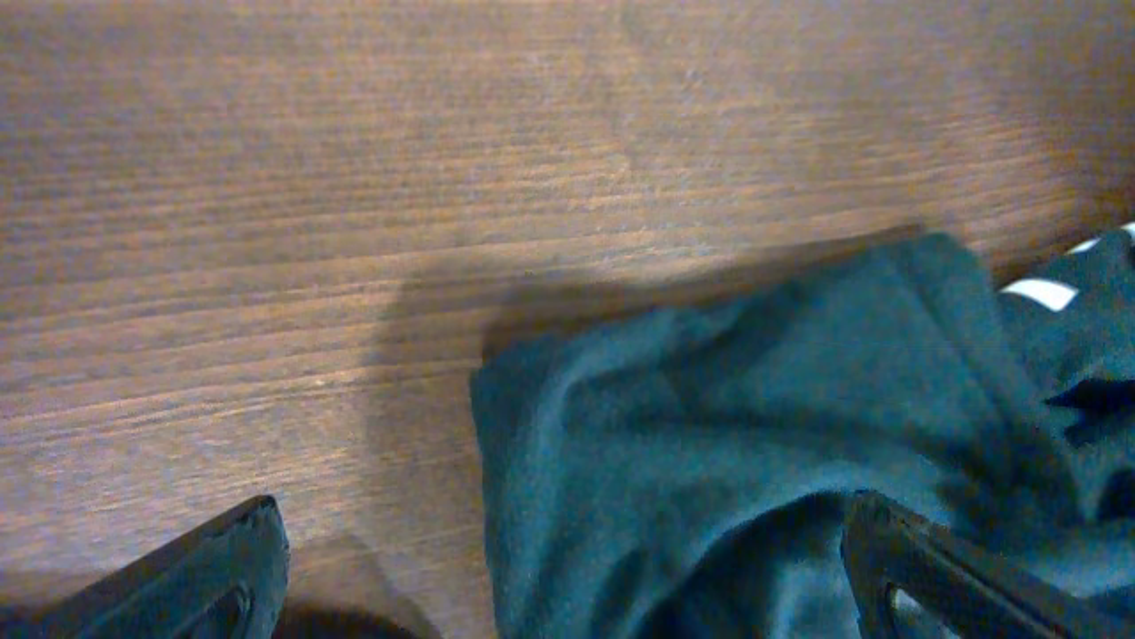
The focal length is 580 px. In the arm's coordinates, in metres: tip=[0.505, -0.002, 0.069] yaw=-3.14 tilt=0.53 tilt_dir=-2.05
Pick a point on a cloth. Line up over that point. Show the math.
Cloth: at (687, 428)
Where the gripper would land: (513, 459)
Error right in the image ~ 0.048 m
Error up in the image ~ 0.006 m
Image right, in the arm's axes = (cos(yaw), sin(yaw)) = (cos(-3.14), sin(-3.14)) = (-1.000, -0.002)
Image up, in the arm's axes = (-sin(yaw), cos(yaw)) = (0.002, -1.000)
Move = error right * image right + error up * image up = 0.048 * (-1.000, -0.002) + 0.006 * (0.002, -1.000) = (-0.048, -0.006) m
Goal = tip + move = (0.505, -0.002) + (-0.048, -0.006) = (0.457, -0.008) m
Distance to move = sqrt((-0.048)**2 + (-0.006)**2) = 0.048 m
Lined up to begin with (within 0.02 m)? 0.048 >= 0.02, so no
